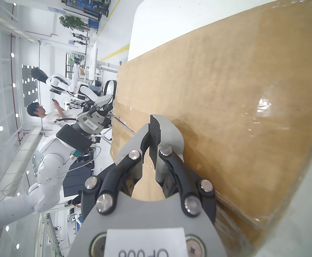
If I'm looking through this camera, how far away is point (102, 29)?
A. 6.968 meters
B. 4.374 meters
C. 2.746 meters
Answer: B.
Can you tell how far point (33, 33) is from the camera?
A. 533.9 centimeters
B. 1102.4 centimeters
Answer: A.
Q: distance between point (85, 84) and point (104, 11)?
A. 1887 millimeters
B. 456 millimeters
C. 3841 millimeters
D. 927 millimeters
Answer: C.
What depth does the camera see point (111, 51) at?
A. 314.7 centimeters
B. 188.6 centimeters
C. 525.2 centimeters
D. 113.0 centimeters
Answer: A.
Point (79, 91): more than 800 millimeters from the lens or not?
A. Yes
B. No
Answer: A.
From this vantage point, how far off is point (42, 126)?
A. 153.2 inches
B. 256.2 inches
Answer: B.
